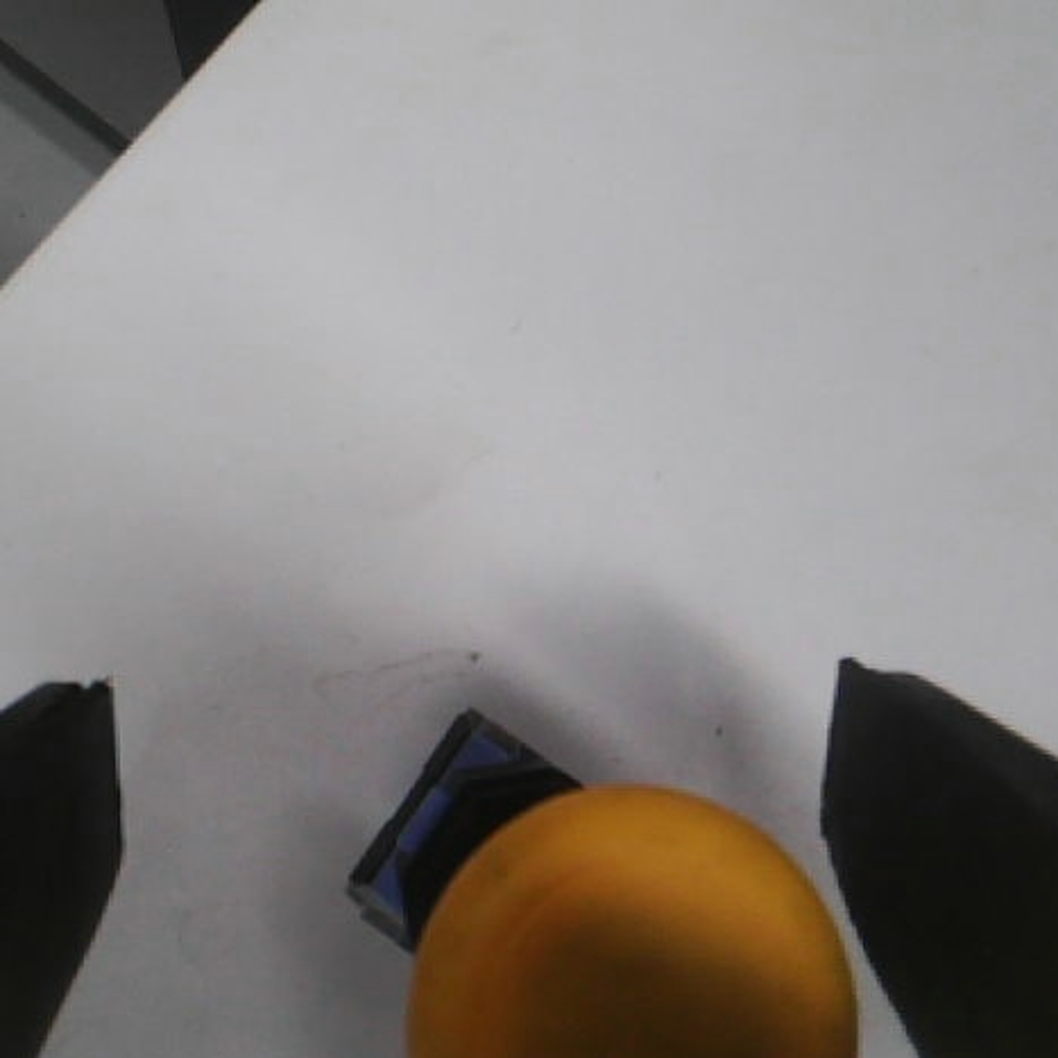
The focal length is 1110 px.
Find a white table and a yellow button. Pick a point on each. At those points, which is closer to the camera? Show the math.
White table: at (655, 340), depth ≈ 18.5 cm
Yellow button: at (633, 954), depth ≈ 9.4 cm
Comparison: 9.4 < 18.5
Closer to the camera: yellow button
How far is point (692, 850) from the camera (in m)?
0.097
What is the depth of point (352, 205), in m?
0.181
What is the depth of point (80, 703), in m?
0.104
